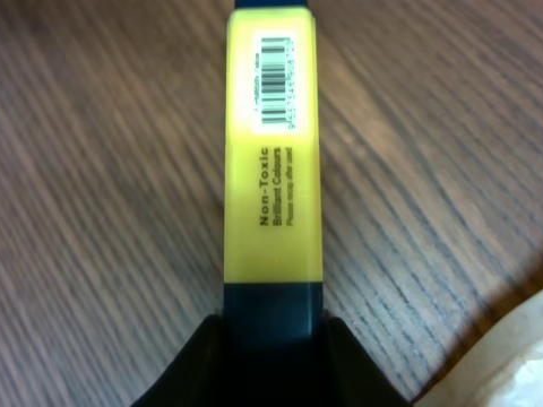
**Question:** ok so point (249, 245) and point (197, 52), which one is further away from the camera in this shot
**Answer:** point (197, 52)

**Question:** what depth is point (429, 265) at
**Answer:** around 10.2 cm

**Question:** How much distance lies between point (249, 245) and point (80, 214), point to point?
**Answer:** around 5.6 cm

